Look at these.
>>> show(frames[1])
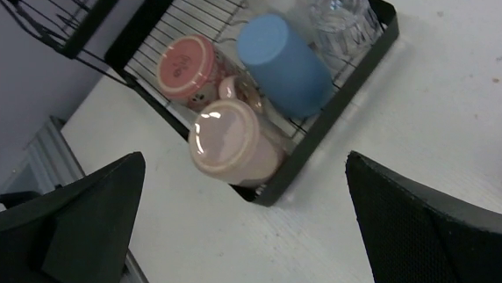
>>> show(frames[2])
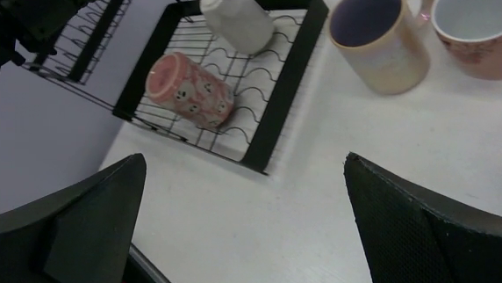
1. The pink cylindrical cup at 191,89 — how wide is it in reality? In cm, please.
Close to 8.0 centimetres.
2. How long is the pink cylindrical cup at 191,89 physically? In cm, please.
Roughly 14.3 centimetres.
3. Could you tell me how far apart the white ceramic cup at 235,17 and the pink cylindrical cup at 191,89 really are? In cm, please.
I'd say 13.1 centimetres.
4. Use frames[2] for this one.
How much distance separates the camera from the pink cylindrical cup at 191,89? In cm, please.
About 50.6 centimetres from the camera.
